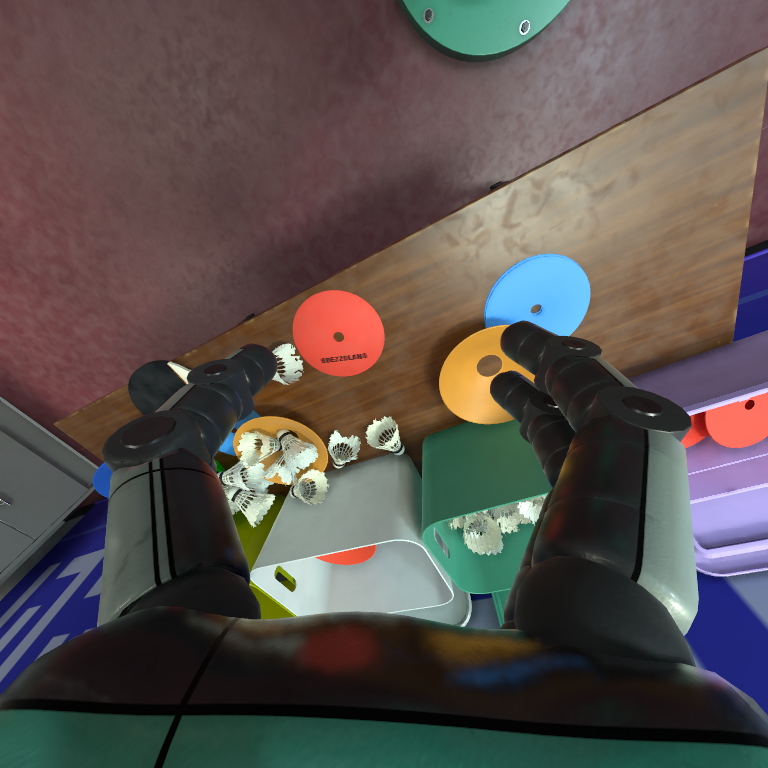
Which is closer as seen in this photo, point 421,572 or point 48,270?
point 421,572

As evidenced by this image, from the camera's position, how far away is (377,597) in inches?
23.33

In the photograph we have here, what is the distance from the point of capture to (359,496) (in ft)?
1.765

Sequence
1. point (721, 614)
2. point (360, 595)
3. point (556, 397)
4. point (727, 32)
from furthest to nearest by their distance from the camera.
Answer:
point (727, 32) → point (360, 595) → point (721, 614) → point (556, 397)

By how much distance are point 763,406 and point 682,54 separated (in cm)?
99.2

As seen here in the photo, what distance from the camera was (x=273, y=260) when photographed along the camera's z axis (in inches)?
43.37

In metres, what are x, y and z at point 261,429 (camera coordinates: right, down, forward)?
(-0.235, 0.087, 0.562)

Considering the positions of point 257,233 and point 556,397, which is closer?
point 556,397

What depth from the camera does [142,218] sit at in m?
1.042

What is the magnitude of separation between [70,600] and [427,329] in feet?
5.839

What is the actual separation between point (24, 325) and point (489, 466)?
77.16 inches

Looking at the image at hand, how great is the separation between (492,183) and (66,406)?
2.211 m

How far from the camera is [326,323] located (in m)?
0.466

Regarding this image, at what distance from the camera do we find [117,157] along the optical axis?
951 millimetres

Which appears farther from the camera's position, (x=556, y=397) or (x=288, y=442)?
(x=288, y=442)

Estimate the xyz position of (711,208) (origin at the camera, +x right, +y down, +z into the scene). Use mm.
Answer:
(413, -221, 370)

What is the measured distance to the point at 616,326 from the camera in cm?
45.4

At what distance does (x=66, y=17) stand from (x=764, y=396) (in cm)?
181.1

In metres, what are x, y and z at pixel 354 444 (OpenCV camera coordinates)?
(-0.060, 0.122, 0.591)

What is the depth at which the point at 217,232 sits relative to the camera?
1.058 metres

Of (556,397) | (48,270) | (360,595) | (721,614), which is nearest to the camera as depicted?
(556,397)

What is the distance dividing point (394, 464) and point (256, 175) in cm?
102.8

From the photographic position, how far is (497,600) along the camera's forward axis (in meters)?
0.528
